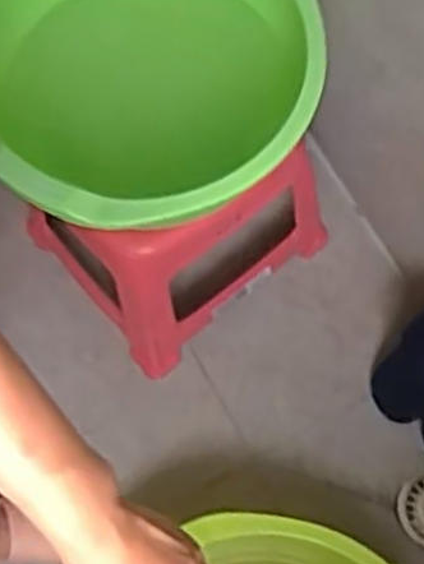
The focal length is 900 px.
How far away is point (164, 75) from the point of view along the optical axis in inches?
40.14

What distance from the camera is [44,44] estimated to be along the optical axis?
102.2 cm

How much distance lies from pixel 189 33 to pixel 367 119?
300mm

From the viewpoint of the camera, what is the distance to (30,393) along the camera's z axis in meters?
0.43

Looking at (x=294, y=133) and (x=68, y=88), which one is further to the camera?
(x=68, y=88)

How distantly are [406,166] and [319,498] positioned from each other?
0.47 metres

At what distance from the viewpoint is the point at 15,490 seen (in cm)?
43.2

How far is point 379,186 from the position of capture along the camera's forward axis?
1.25 m

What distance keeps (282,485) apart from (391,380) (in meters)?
0.22

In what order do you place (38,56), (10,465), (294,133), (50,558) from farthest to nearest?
(50,558)
(38,56)
(294,133)
(10,465)

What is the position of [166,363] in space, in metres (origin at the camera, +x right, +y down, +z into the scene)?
(-0.065, 0.116, 1.276)

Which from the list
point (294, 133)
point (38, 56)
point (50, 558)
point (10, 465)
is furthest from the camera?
point (50, 558)

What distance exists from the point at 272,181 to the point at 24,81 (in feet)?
1.06

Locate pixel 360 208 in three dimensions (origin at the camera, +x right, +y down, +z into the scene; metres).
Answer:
(0.222, -0.109, 1.345)

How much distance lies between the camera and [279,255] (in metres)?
1.29

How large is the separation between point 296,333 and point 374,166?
0.27 metres

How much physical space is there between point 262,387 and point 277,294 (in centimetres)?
14.0

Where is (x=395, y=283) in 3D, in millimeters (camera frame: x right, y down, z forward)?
(266, 3, 1303)

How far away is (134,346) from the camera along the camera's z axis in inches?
51.41

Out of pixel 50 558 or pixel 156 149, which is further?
pixel 50 558

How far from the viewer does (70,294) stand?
52.34 inches

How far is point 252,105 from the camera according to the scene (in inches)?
39.39

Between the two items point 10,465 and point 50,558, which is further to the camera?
point 50,558
